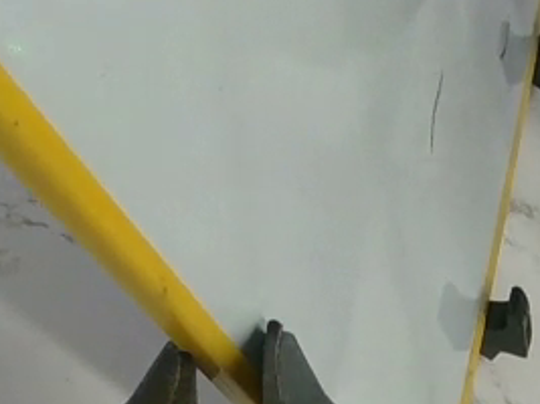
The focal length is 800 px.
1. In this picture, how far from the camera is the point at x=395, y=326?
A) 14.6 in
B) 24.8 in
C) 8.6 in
C)
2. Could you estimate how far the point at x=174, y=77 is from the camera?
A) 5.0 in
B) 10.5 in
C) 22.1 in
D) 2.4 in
A)
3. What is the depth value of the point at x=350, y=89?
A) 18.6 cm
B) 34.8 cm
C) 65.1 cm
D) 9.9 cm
A)
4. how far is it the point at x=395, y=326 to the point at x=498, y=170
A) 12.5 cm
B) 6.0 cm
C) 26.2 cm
A)
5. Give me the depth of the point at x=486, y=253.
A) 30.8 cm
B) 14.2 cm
A)
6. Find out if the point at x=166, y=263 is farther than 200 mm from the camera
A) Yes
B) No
B)
